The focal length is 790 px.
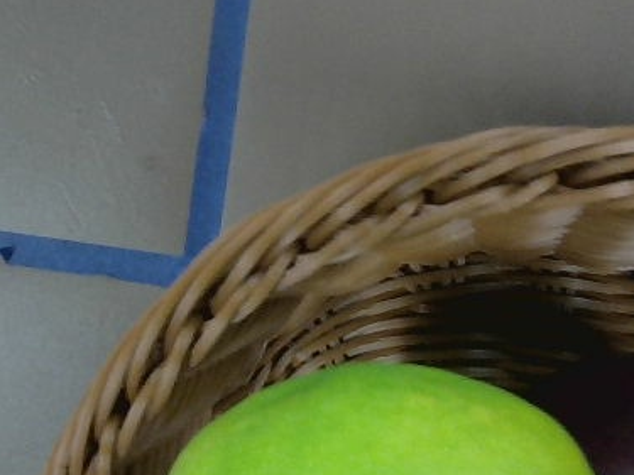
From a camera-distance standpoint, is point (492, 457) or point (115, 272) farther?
point (115, 272)

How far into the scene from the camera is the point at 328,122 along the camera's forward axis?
0.757 ft

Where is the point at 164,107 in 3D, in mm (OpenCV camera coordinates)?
(-45, -38, 229)

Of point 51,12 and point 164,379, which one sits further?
point 51,12

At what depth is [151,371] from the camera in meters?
0.17

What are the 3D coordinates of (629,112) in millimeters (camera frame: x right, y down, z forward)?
(92, -37, 233)

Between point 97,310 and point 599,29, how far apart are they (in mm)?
170

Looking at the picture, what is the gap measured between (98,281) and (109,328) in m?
0.01

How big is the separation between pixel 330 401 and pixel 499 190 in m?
0.05

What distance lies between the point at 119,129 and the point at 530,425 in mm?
143

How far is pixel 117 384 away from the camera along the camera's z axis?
6.52 inches

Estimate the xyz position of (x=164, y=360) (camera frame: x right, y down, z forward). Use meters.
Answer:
(-0.032, 0.026, 0.165)

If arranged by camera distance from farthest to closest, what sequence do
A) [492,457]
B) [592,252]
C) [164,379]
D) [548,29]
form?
[548,29] > [592,252] > [164,379] > [492,457]

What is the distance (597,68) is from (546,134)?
0.08m

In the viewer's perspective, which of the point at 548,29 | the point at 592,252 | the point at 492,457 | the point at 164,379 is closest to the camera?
the point at 492,457

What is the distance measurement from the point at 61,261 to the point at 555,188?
14.7 centimetres

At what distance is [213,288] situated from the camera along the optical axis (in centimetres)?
16.6

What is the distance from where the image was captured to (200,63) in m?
0.23

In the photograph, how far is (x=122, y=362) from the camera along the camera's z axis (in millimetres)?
165

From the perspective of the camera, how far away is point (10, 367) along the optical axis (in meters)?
0.24

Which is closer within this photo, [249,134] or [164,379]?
[164,379]

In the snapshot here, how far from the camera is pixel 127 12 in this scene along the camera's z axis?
0.737ft

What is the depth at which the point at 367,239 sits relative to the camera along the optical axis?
0.532ft
